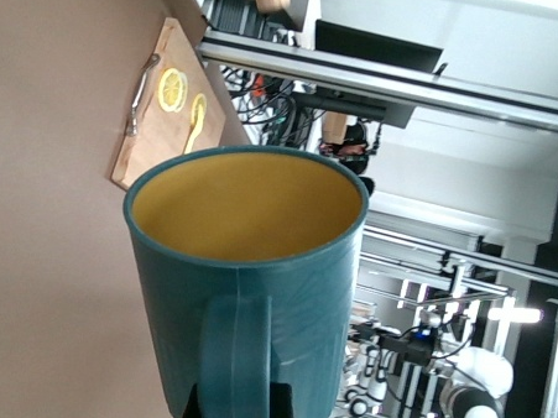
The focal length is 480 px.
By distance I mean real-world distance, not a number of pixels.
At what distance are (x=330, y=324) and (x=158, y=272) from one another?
0.053m

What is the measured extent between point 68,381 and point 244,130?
735mm

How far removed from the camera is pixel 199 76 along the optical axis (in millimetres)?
782

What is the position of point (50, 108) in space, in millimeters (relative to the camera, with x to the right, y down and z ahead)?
(-225, -99, 469)

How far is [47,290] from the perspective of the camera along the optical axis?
1.741ft

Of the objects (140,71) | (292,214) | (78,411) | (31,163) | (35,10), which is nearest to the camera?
(292,214)

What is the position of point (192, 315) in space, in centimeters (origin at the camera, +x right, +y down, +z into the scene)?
(-2.5, 3.0, 13.5)

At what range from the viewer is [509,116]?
27.52 inches

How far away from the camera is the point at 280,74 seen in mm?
778

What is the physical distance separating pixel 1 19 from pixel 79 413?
0.541m

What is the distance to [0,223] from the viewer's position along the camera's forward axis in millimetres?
436

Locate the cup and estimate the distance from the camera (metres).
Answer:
(244, 286), 0.124 metres

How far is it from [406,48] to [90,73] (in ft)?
2.874

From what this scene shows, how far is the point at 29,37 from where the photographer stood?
1.382 feet

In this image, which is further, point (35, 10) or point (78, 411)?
point (78, 411)

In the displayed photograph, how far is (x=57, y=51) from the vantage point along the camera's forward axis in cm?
46.1

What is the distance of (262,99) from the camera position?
121.4 cm

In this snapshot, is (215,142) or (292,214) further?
(215,142)
